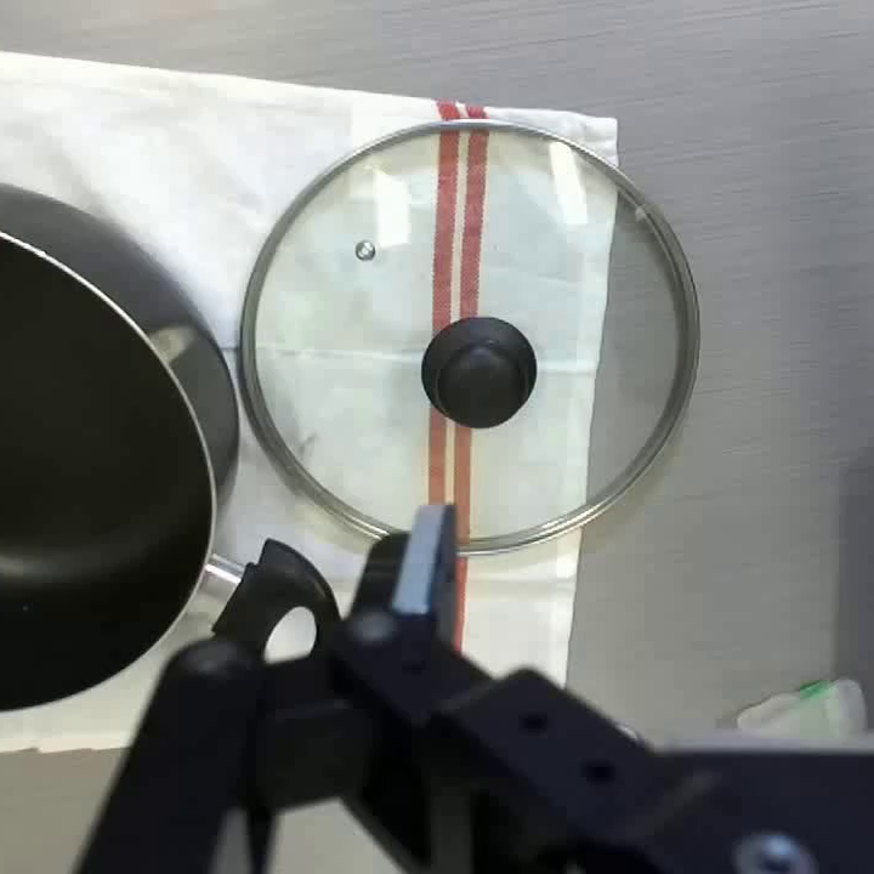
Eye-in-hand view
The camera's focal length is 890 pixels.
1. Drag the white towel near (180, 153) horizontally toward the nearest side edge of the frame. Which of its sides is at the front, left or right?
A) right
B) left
B
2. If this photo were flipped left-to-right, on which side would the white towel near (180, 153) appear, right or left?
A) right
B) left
A
